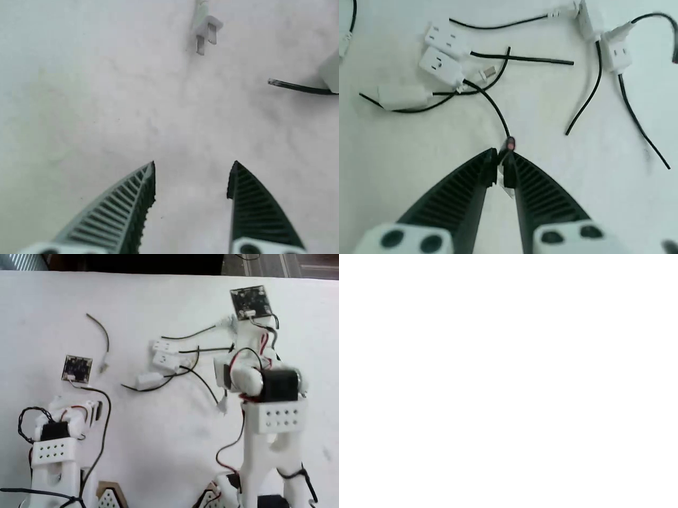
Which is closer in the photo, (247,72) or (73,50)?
(247,72)

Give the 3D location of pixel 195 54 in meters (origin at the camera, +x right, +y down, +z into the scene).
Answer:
(0.018, -0.049, 0.169)

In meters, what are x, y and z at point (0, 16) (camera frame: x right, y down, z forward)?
(-0.141, -0.092, 0.206)

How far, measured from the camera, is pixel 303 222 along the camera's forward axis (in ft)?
0.469

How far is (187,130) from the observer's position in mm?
163

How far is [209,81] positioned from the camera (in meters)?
0.165

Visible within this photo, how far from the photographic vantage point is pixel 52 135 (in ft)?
0.593

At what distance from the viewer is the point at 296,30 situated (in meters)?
0.158

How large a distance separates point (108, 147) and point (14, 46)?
0.380 ft

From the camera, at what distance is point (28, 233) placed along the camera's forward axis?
173 mm

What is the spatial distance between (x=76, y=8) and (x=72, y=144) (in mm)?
105

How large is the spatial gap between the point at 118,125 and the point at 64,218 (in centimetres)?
7.4

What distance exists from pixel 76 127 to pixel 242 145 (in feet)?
0.380

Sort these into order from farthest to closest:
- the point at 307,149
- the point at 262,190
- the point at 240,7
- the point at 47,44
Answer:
the point at 47,44 → the point at 240,7 → the point at 307,149 → the point at 262,190

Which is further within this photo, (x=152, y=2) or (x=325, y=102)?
(x=152, y=2)

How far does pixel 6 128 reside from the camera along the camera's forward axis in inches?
7.43

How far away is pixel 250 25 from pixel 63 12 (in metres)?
0.142

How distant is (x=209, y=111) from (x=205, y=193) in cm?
5.3

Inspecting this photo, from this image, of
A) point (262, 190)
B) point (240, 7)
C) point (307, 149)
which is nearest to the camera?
point (262, 190)

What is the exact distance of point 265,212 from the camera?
9.4cm

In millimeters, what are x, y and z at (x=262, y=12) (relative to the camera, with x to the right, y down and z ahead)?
(61, -76, 164)

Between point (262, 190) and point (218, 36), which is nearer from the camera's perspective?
point (262, 190)

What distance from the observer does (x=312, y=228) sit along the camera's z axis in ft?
0.464
